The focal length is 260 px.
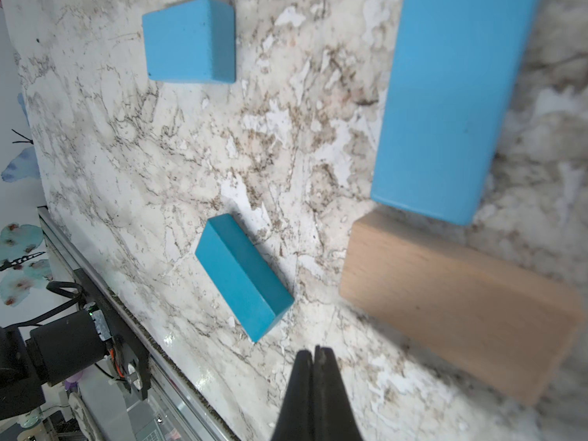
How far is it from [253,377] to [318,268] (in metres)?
0.102

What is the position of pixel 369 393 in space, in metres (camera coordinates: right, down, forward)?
(0.034, 0.073, 0.118)

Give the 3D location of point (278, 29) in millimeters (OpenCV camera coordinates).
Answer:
(-6, -72, 106)

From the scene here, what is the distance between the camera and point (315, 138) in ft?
0.348

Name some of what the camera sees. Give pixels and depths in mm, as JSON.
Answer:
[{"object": "tan block", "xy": [458, 305], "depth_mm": 71}]

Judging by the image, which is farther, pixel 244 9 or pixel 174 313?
pixel 174 313

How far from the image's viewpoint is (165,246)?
8.47 inches

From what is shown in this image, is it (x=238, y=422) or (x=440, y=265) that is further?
(x=238, y=422)

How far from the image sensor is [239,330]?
17.4 cm

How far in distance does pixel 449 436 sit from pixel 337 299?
0.202ft

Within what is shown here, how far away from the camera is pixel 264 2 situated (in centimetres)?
10.7

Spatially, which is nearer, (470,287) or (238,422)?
(470,287)

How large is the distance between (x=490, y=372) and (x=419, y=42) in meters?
0.084

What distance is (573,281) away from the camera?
0.066 metres

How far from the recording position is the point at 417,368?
3.93 inches

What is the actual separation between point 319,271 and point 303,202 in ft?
0.099

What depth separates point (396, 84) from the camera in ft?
0.227

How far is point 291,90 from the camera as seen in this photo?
10.8 cm
